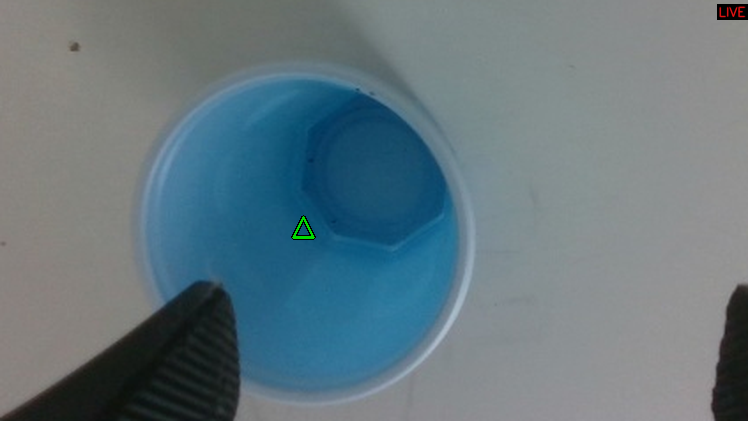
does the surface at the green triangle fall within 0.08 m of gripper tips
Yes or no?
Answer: No.
